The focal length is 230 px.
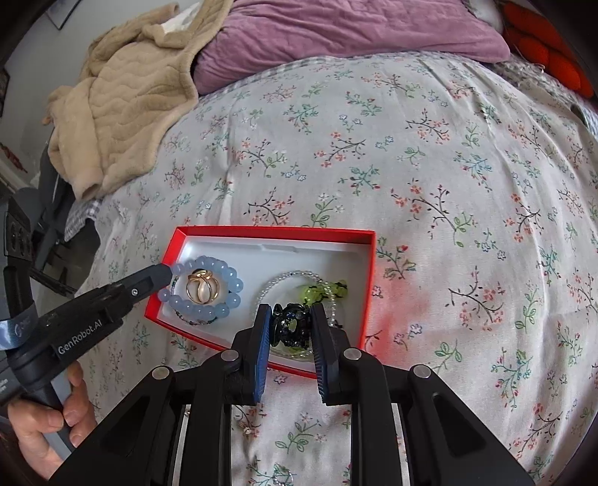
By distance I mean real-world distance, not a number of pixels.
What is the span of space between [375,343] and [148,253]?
0.311 m

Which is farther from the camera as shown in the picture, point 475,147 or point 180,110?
point 180,110

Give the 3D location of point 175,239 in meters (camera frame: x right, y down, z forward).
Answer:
(-0.115, -0.013, 0.205)

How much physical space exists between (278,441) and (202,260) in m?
0.171

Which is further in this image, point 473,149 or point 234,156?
point 234,156

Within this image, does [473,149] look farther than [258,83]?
No

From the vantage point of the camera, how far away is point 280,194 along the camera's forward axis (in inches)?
9.73

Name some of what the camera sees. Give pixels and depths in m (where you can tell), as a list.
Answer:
- black beaded ornament [290, 324]: 0.119 m
- pale-blue bead bracelet [204, 289]

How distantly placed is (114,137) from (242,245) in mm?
634

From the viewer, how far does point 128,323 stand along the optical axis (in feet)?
0.814

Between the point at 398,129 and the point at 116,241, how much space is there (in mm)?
551

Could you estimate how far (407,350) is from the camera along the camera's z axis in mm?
141

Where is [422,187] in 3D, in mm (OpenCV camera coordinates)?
(124, -62, 188)

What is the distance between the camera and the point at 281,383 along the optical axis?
0.162 meters

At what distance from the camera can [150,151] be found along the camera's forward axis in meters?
0.367

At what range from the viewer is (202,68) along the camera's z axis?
406 millimetres

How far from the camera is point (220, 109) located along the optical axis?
0.331 metres

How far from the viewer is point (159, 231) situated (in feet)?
0.967
